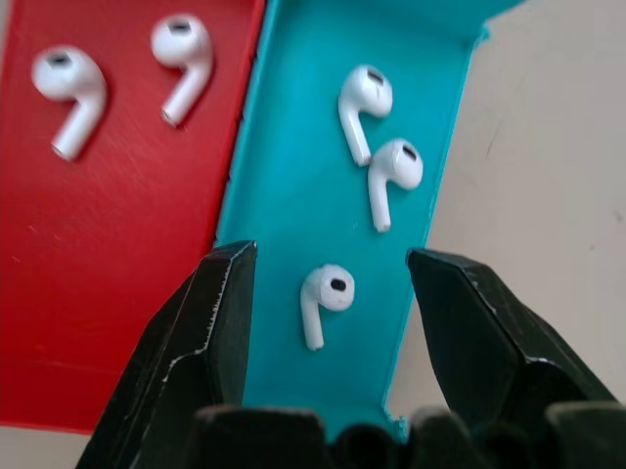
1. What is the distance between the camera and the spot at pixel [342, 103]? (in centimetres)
13.2 centimetres.
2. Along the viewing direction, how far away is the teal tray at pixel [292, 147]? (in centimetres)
About 13.2 centimetres from the camera.
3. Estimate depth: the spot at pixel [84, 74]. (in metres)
Roughly 0.111 metres from the viewpoint.
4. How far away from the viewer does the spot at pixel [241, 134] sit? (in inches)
Close to 4.9 inches.
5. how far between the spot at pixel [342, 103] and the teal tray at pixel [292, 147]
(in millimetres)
Close to 23 millimetres.
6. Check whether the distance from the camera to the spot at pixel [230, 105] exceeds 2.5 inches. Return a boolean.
True
